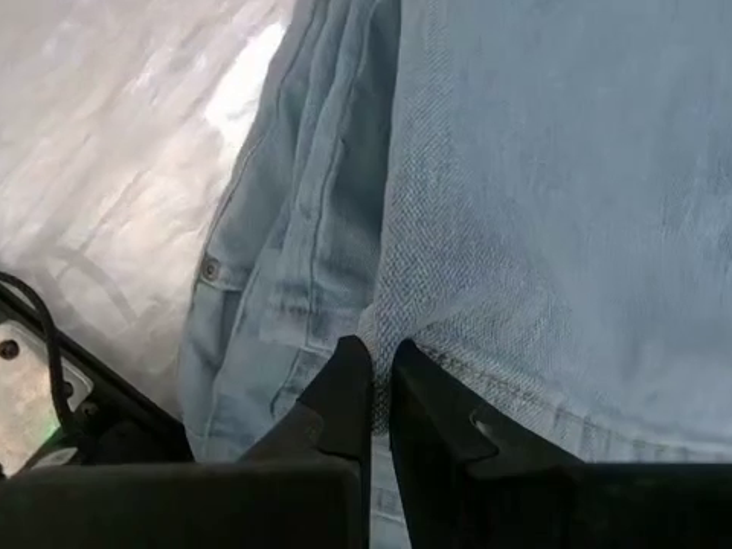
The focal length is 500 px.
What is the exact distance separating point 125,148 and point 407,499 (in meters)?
0.207

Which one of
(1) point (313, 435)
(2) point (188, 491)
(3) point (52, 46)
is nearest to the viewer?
(2) point (188, 491)

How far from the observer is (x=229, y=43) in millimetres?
218

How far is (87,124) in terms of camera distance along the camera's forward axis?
8.60 inches

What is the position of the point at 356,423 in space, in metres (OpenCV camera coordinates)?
(-0.001, 0.021, 0.068)

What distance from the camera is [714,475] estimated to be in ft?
0.120

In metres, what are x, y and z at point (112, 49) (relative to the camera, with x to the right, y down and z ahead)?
(-0.114, -0.101, 0.213)

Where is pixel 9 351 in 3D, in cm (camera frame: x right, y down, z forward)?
(-16.3, 3.5, 21.3)

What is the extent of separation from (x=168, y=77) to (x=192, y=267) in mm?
89

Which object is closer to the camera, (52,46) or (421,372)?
(421,372)

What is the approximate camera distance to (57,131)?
8.56 inches

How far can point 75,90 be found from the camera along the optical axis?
0.704ft

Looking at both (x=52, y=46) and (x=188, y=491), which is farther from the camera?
(x=52, y=46)

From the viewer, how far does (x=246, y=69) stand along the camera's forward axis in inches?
8.73

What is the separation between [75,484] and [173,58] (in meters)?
0.225

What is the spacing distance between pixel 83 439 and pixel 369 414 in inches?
8.01

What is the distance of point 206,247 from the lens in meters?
0.225

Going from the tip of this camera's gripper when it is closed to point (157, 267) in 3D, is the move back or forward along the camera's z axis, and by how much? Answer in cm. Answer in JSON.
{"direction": "forward", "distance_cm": 12.7}

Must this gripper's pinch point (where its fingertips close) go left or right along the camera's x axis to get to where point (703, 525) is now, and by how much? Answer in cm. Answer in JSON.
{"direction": "right", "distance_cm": 2.2}

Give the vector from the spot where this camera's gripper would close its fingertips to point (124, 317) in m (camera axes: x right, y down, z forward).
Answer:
(-0.124, 0.002, 0.130)

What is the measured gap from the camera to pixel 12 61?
0.209 m

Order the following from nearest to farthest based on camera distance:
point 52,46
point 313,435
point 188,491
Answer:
point 188,491, point 313,435, point 52,46

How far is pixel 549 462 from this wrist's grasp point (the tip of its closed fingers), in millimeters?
55

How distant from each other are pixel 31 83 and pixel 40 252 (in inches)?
3.06

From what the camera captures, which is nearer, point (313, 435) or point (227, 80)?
point (313, 435)

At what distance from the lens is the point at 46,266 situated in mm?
229

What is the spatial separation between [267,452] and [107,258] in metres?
0.209
